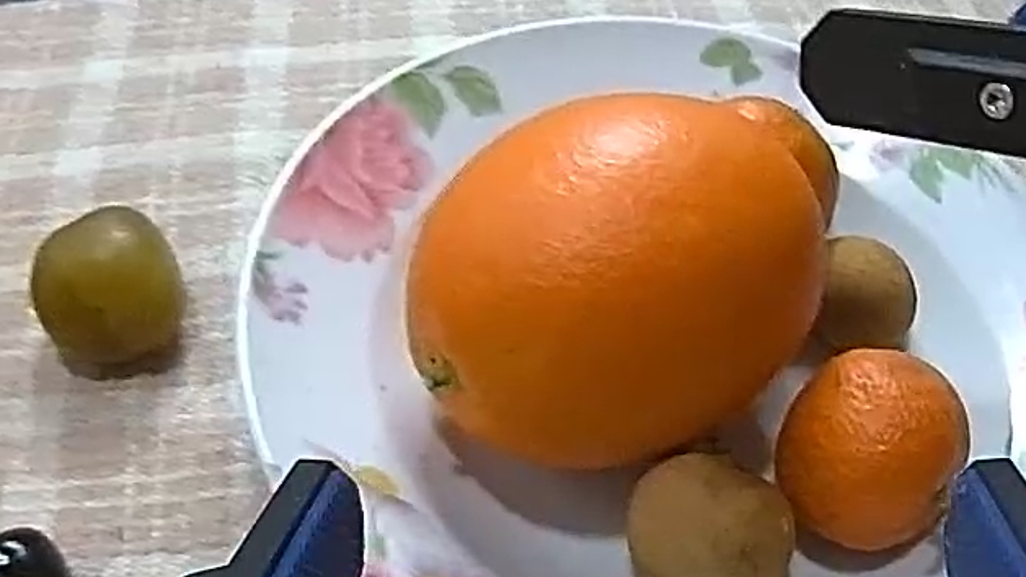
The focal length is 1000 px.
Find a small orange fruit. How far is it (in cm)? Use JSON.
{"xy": [868, 455], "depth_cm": 16.5}
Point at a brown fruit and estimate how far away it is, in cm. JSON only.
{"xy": [705, 528], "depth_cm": 15.7}
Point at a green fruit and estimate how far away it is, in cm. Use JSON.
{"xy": [106, 286], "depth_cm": 17.6}
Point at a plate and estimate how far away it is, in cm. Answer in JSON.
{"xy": [496, 566], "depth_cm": 15.7}
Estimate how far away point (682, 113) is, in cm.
17.0
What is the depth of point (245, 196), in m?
0.229
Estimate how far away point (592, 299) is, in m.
0.151
